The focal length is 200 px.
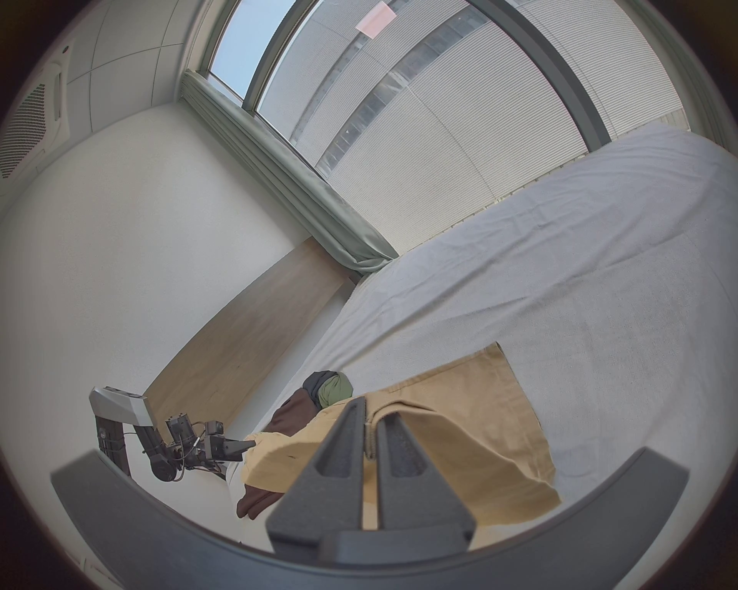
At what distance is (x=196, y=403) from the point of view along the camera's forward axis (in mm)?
640

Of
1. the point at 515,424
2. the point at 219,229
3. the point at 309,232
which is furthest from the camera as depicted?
the point at 309,232

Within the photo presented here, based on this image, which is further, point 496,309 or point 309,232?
point 309,232

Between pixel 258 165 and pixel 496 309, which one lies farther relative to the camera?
pixel 258 165

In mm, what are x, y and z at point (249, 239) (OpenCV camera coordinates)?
(-740, -350, 1102)

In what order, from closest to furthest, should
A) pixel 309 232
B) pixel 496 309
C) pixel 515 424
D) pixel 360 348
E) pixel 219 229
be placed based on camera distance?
1. pixel 515 424
2. pixel 496 309
3. pixel 360 348
4. pixel 219 229
5. pixel 309 232

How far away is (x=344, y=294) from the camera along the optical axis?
1426 millimetres

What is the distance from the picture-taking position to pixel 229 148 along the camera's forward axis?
109.4 cm

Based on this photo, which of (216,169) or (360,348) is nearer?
(360,348)

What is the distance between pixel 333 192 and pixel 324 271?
51.7 centimetres

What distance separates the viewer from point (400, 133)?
869mm

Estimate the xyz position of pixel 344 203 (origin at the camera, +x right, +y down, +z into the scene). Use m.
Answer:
(-0.148, -0.578, 1.181)

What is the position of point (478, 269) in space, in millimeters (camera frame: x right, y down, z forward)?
(307, -72, 512)

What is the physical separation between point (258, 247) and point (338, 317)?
661 mm

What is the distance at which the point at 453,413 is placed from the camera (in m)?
0.26

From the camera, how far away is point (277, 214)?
49.92 inches

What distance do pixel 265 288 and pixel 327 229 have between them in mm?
534

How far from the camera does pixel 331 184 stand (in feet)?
3.96

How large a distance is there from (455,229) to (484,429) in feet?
2.97

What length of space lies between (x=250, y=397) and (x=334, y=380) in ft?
1.91

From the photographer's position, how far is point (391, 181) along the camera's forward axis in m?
1.06

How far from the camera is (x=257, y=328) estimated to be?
36.89 inches

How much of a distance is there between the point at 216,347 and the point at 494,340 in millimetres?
1068
